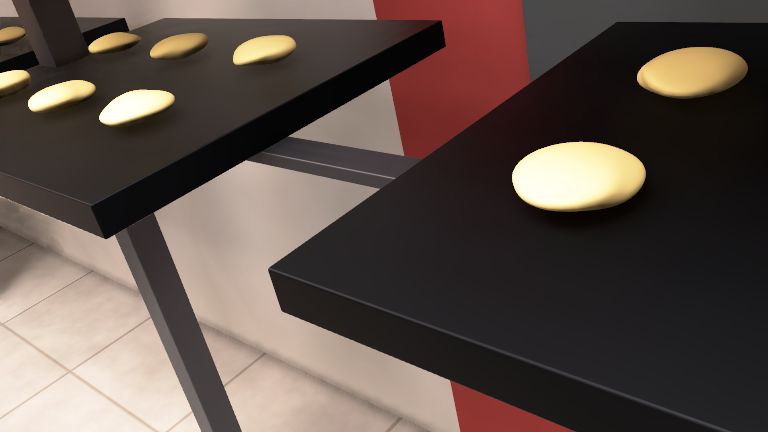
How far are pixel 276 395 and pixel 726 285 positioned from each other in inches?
63.69

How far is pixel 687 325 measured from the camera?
330 millimetres

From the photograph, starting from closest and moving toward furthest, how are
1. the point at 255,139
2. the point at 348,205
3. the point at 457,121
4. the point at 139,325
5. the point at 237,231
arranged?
the point at 255,139 → the point at 457,121 → the point at 348,205 → the point at 237,231 → the point at 139,325

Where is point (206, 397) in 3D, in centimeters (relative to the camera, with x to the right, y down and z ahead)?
(-36.1, 37.0, 146.0)

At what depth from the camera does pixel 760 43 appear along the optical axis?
2.027 ft

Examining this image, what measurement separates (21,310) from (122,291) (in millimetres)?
368

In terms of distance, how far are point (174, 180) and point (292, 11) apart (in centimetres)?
67.2

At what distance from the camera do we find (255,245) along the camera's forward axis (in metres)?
1.74

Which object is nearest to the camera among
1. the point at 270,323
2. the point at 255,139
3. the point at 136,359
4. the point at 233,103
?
the point at 255,139

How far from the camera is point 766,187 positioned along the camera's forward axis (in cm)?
41.9

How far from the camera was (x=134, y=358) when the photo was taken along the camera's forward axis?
211.3cm

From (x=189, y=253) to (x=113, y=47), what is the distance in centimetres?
102.1

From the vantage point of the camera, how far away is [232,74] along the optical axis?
873 millimetres

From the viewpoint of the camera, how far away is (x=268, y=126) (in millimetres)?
726

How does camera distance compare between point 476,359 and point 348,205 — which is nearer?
point 476,359

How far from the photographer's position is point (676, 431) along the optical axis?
29.1 centimetres

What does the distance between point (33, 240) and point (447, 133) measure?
2.41 m

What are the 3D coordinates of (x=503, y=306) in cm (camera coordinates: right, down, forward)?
(6.2, 4.7, 37.0)

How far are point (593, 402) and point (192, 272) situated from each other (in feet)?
6.13

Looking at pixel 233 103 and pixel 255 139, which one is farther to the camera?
pixel 233 103

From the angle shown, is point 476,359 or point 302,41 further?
point 302,41

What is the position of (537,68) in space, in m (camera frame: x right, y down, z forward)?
(0.208, -0.200, 0.971)

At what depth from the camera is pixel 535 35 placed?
948 mm
